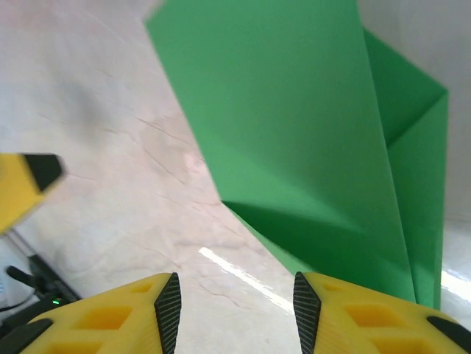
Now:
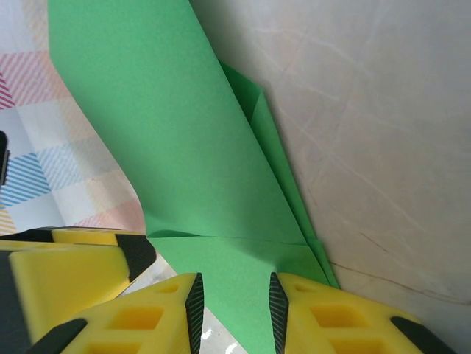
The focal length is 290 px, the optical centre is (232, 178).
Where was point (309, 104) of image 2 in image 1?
out of view
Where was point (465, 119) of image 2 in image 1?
out of view
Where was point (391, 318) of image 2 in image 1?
on the gripper
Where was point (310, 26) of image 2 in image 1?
out of view
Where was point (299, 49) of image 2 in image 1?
out of view
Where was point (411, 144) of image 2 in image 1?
out of view
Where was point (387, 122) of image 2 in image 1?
out of view
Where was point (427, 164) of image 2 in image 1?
out of view
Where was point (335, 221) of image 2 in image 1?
out of view
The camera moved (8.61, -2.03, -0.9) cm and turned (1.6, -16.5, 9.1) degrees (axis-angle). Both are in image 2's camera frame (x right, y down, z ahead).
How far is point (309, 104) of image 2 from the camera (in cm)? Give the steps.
Same point in image 1: out of view, so can't triangulate
Depth by eye ≈ 6.4 cm
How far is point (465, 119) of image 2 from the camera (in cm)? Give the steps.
Same point in image 1: out of view, so can't triangulate
Depth by eye ≈ 4.4 cm
